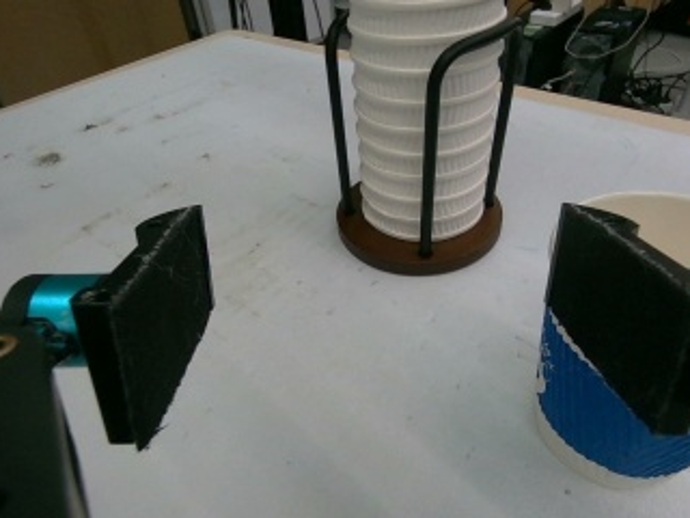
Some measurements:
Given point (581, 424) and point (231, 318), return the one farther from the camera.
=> Between point (581, 424) and point (231, 318), the object deeper in the scene is point (231, 318).
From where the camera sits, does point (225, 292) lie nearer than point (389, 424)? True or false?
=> False
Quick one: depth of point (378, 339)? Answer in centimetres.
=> The scene depth at point (378, 339) is 24.1 cm.
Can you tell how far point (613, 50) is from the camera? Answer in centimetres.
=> The distance between the lens and point (613, 50) is 145.9 cm.
